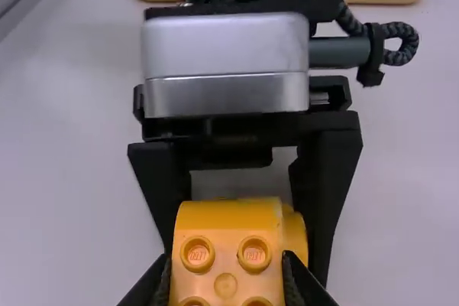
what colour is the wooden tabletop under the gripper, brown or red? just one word white
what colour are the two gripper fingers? they're black
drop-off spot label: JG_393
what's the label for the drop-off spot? it's JG_393
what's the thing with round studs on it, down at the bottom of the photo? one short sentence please it's a toy building block, like a lego duplo brick.
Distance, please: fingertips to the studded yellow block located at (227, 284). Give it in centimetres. The studded yellow block located at (227, 284) is 0.9 centimeters away.
